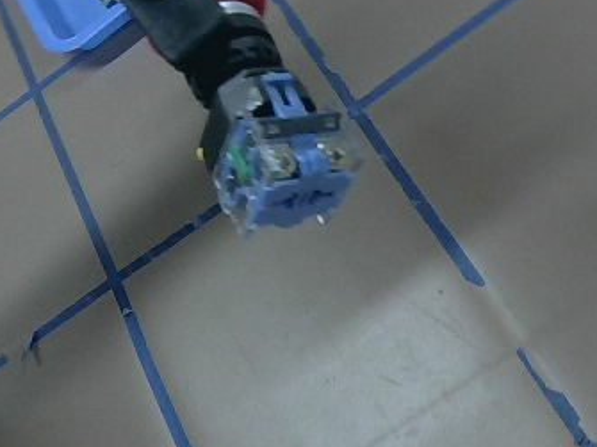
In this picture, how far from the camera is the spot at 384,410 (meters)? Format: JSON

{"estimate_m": 0.54}

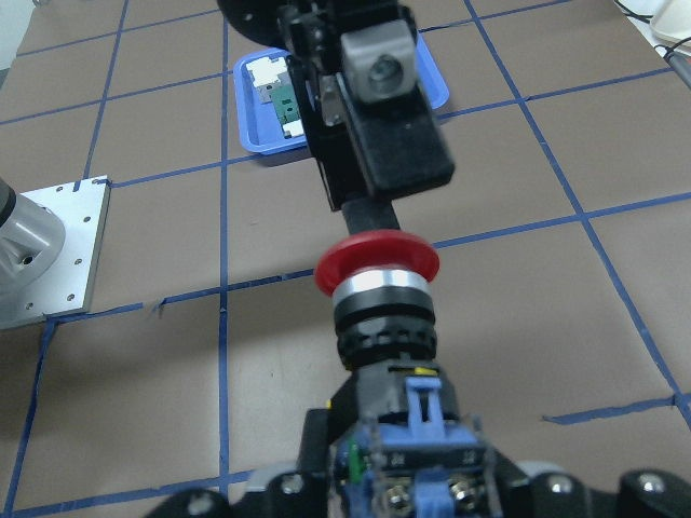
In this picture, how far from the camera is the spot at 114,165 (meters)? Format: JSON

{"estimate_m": 0.83}

